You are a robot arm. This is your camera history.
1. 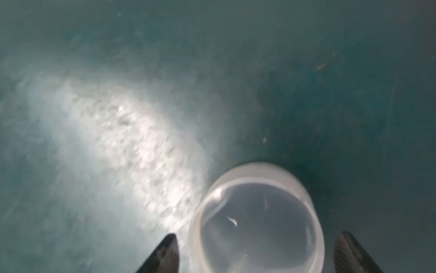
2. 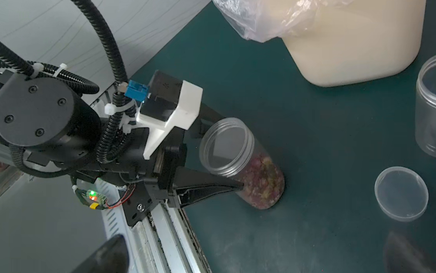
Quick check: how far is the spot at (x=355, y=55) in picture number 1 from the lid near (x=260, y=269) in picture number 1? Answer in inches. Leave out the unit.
3.8
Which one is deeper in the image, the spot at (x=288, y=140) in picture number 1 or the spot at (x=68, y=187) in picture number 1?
spot at (x=68, y=187) in picture number 1
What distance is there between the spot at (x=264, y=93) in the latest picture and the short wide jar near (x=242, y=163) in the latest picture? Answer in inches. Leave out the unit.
8.8
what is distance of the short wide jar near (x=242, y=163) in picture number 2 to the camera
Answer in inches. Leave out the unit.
11.2
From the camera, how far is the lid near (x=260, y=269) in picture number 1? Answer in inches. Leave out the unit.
4.8
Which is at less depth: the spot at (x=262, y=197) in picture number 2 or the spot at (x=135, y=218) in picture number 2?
spot at (x=262, y=197) in picture number 2
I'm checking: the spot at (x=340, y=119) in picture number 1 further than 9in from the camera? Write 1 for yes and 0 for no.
0
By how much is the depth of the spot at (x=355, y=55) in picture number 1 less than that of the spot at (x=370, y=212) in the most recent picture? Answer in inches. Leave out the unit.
8.0
